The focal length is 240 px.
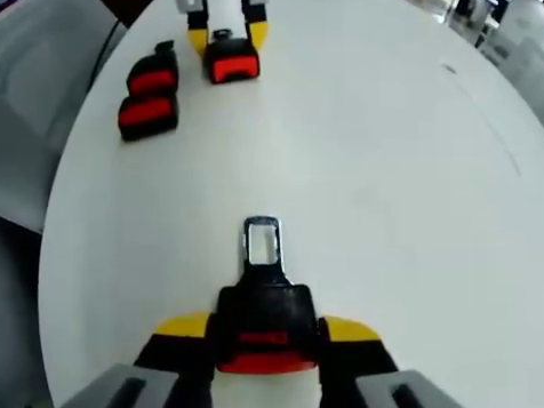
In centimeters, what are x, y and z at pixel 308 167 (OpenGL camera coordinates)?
(2.7, 2.7, -17.6)

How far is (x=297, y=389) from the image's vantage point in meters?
0.11

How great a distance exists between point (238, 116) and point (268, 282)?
0.14m

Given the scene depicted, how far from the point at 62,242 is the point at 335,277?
203mm

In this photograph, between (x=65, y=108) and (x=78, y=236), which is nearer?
(x=78, y=236)

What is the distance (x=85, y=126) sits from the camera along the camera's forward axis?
191 millimetres

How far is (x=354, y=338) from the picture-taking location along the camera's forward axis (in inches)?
3.16

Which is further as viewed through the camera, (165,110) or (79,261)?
(165,110)

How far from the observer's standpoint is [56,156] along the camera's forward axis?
184 mm

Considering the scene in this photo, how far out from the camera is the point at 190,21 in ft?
0.60

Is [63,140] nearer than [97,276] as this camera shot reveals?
No

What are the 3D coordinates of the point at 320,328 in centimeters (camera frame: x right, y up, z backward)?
(2.3, -5.6, -9.7)

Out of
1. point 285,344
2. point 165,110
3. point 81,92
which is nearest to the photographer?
point 285,344

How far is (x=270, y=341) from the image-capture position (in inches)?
3.84

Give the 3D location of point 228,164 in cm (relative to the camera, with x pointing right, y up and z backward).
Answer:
(-3.2, 2.9, -17.3)

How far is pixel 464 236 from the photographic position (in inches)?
6.29

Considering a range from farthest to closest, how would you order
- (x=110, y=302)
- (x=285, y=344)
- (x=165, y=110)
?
(x=165, y=110) → (x=110, y=302) → (x=285, y=344)

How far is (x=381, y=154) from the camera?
0.19 metres

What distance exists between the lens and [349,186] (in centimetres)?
17.1

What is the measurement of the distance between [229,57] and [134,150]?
0.12 m

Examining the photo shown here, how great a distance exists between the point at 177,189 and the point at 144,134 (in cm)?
6.3

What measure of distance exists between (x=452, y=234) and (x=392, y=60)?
279 millimetres

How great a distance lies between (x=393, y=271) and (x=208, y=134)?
173mm
